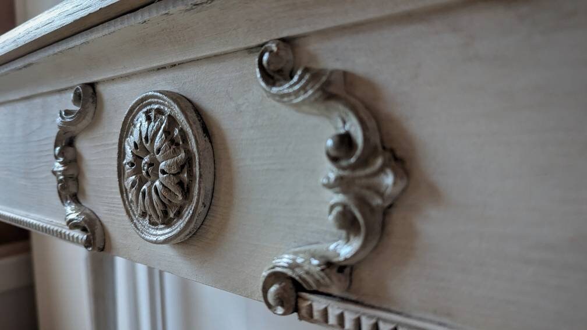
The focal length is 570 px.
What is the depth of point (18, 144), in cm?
43.5
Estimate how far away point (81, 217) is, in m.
0.37
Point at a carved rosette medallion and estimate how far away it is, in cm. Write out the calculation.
Pixel: (165, 167)
Edge pixels: (160, 91), (168, 242)
Apparent size = sqrt((168 - 160)**2 + (242 - 91)**2) = 151 px
Real size ~ 8.0 cm
Distance = focal length * real size / apparent size = 570 * 8.0 / 151 = 30.2 cm
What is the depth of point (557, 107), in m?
0.20
